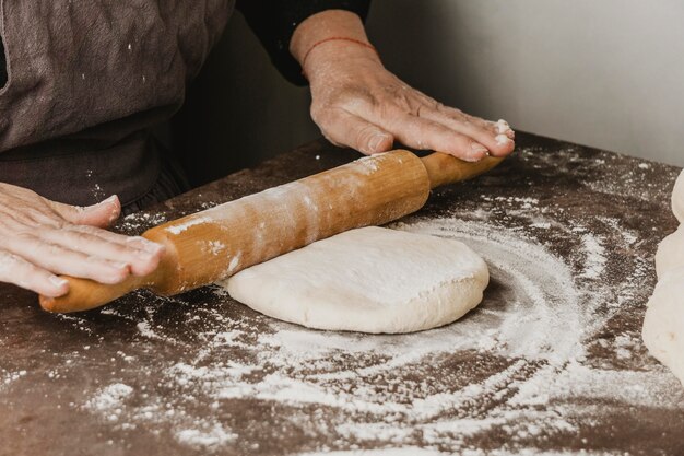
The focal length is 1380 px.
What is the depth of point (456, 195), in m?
1.341
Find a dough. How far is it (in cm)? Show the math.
Position in the image: (367, 282)
Edge pixels: (227, 287), (487, 278)
Span in pixels = √((487 - 227)² + (287 - 278)²) = 260 px
Physical span ≈ 20.8 cm
Depth = focal length × physical span / span in pixels = 1380 × 20.8 / 260 = 110.4 cm
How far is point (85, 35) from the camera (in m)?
1.284
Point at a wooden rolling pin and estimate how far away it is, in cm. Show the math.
Position in the image: (280, 222)
Edge pixels: (40, 304), (499, 160)
Span in pixels = √((499 - 40)² + (304 - 160)²) = 481 px
Physical span ≈ 40.2 cm
Depth = focal length × physical span / span in pixels = 1380 × 40.2 / 481 = 115.3 cm
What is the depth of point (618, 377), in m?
1.015
